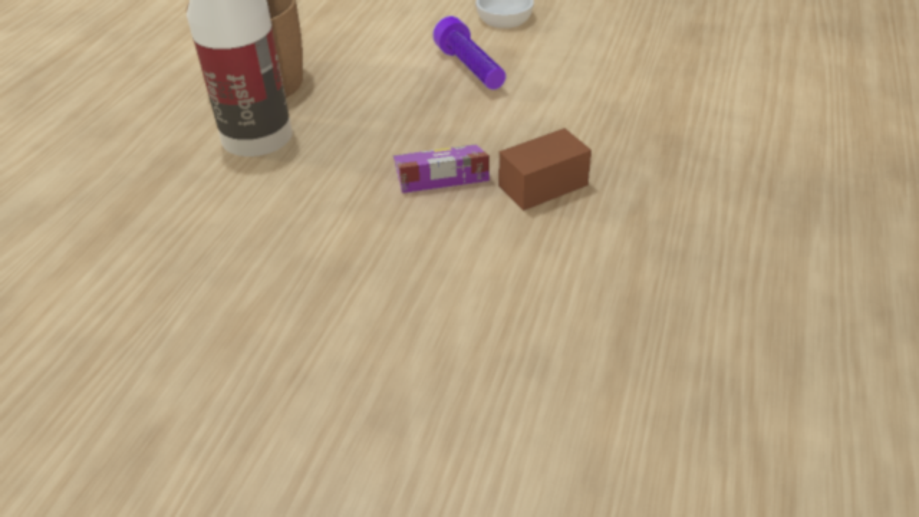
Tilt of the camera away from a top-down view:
47 deg
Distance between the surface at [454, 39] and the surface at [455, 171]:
18.0cm
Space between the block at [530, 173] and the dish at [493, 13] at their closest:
21.1cm
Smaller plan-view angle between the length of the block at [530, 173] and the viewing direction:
62 deg
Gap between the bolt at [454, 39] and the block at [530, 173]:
10.6cm
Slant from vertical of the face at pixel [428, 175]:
0 deg
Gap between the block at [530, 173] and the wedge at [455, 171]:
0.9cm
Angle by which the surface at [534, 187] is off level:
90 deg
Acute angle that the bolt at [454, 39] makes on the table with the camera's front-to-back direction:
24 deg
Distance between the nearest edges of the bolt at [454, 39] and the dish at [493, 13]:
3.6cm
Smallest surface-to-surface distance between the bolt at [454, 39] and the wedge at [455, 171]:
6.8cm
